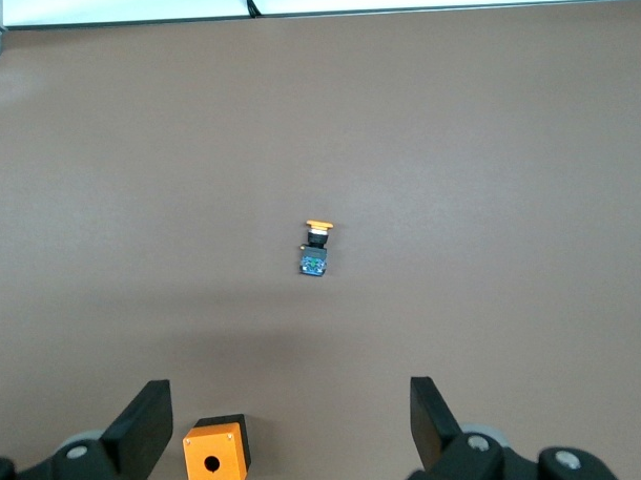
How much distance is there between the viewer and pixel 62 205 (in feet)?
2.07

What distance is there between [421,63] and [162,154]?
0.41 m

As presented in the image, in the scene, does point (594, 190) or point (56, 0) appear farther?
point (56, 0)

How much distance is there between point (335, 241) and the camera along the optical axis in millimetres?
607

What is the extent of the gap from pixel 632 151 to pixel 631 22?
0.18 meters

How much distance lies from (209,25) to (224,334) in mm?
474

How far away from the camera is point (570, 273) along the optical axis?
0.59 metres

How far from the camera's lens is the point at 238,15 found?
2.013 ft

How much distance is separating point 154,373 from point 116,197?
278 millimetres

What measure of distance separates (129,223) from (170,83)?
22.5 cm

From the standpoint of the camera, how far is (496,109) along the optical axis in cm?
59.2

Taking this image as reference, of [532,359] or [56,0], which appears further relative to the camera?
[56,0]

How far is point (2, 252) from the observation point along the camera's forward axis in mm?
634

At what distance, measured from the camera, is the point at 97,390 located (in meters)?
0.63

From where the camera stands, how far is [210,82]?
61.8 cm

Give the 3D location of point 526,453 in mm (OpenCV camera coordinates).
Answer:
(300, 310, 589)

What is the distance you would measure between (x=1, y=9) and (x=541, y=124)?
2.781ft

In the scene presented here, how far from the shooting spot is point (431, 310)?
1.961ft

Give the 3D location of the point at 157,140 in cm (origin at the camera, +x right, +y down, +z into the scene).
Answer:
(-25.2, -15.4, 62.2)

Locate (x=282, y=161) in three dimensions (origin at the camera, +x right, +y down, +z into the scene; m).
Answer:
(-0.058, -0.119, 0.611)
